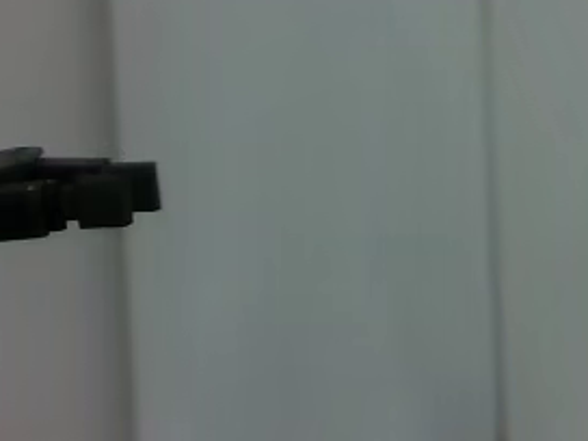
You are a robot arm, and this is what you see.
[INFO] more distant of the spot at x=321, y=111 / the spot at x=584, y=301: The spot at x=321, y=111
[INFO] range to the spot at x=366, y=83: 27.9 inches
[INFO] lens-to-spot at x=35, y=362 distance: 37.6 inches
[INFO] camera range to the spot at x=431, y=303: 26.6 inches
[INFO] the spot at x=275, y=368 camera distance: 32.0 inches
